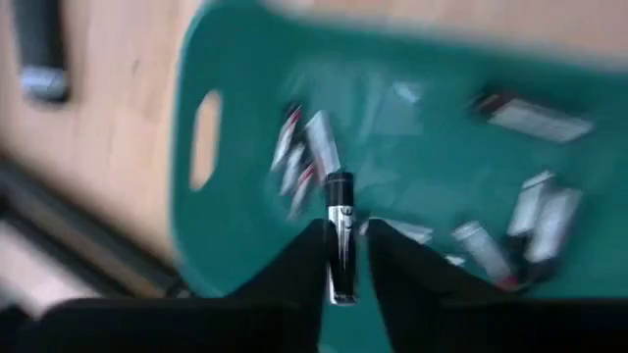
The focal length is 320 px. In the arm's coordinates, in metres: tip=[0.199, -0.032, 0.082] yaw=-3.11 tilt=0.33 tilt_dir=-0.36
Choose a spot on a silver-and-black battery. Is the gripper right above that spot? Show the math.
Silver-and-black battery: at (339, 180)
Going straight down, the gripper lands at: (346, 235)
Error right in the picture ≈ -0.002 m
Error up in the picture ≈ 0.019 m
Picture right, in the arm's axes = (cos(yaw), sin(yaw)) = (cos(-3.11), sin(-3.11)) = (-1.000, -0.032)
Picture up, in the arm's axes = (-sin(yaw), cos(yaw)) = (0.032, -1.000)
Move = error right · picture right + error up · picture up = -0.002 · (-1.000, -0.032) + 0.019 · (0.032, -1.000) = (0.003, -0.019) m
Goal = tip + move = (0.199, -0.032) + (0.003, -0.019) = (0.202, -0.051) m
Distance to move = √(0.003² + (-0.019)²) = 0.019 m
Lined up (within 0.02 m)? 0.019 < 0.02, so yes
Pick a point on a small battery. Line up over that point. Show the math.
Small battery: at (556, 215)
Going straight down, the gripper lands at: (346, 235)
Error right in the picture ≈ 0.094 m
Error up in the picture ≈ -0.013 m, after correcting for the viewing angle (in raw pixels, the point is above the landing spot)
Picture right, in the arm's axes = (cos(yaw), sin(yaw)) = (cos(-3.11), sin(-3.11)) = (-1.000, -0.032)
Picture up, in the arm's axes = (-sin(yaw), cos(yaw)) = (0.032, -1.000)
Move = error right · picture right + error up · picture up = 0.094 · (-1.000, -0.032) + (-0.013) · (0.032, -1.000) = (-0.094, 0.010) m
Goal = tip + move = (0.199, -0.032) + (-0.094, 0.010) = (0.105, -0.022) m
Distance to move = √((-0.094)² + 0.010²) = 0.095 m
Already lined up (within 0.02 m)? 0.095 ≥ 0.02, so no
